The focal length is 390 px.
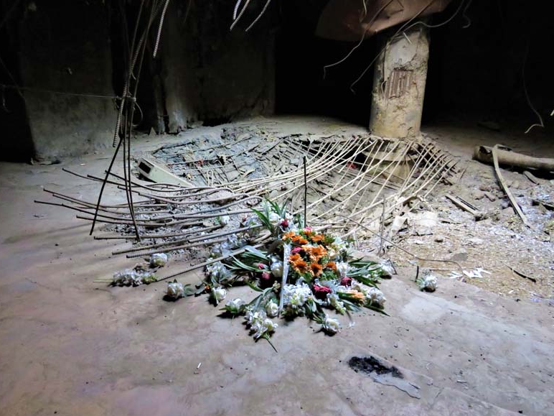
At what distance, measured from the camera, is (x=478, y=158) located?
3975 mm

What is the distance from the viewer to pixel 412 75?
4.10 meters

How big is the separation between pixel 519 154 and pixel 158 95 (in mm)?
3816

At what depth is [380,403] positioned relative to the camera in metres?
1.02

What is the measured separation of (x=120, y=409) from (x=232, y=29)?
483 centimetres

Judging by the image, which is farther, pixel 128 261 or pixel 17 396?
pixel 128 261

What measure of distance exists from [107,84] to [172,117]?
751 mm

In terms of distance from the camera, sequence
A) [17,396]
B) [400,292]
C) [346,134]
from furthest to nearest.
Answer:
[346,134] > [400,292] > [17,396]

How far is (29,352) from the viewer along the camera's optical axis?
3.80 feet

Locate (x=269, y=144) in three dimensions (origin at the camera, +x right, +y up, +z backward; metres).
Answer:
(-0.08, 0.68, -4.20)

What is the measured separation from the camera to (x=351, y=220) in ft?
9.15

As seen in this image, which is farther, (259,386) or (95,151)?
(95,151)

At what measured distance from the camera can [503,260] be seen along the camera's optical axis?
2.54 metres

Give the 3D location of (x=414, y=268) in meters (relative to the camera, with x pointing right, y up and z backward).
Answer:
(0.80, -0.35, -2.25)

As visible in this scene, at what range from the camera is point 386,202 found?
3395 millimetres

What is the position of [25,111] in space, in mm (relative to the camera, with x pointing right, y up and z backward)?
(-2195, 845, -3402)

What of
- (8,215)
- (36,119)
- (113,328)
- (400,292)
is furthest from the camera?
(36,119)

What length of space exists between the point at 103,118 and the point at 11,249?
8.36 feet

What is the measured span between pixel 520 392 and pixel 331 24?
413cm

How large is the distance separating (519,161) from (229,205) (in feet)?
9.91

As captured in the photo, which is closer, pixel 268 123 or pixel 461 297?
pixel 461 297

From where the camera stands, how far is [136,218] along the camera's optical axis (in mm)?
2194

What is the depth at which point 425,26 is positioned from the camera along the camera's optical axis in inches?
155
